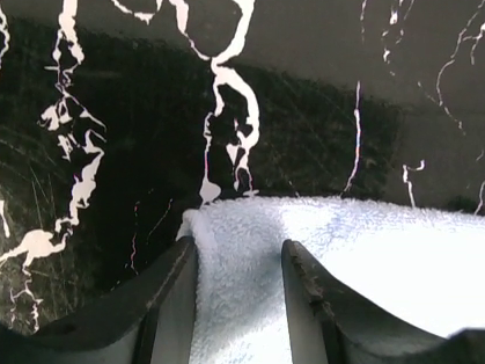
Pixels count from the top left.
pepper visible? No
Point to the towel. (x=431, y=268)
